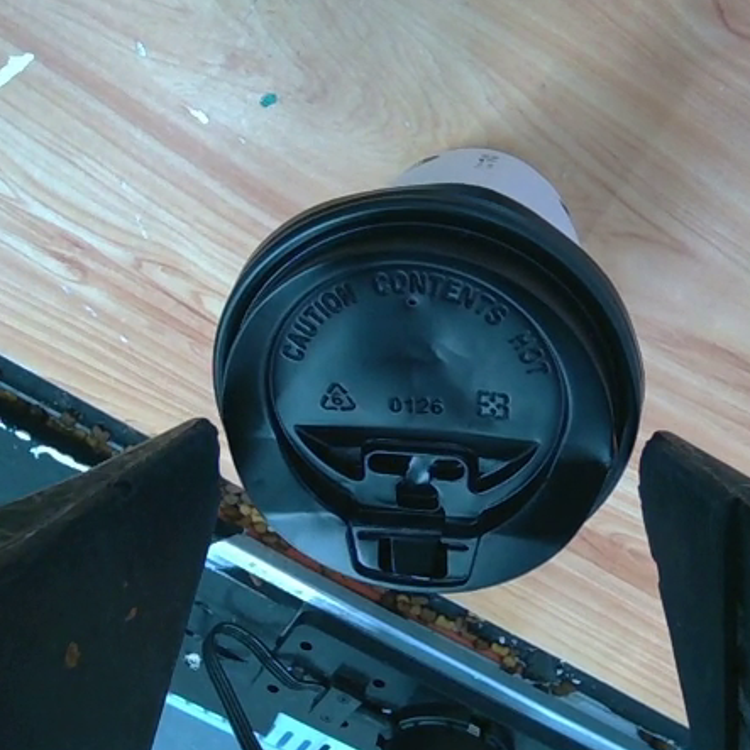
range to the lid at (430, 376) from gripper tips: 17 millimeters
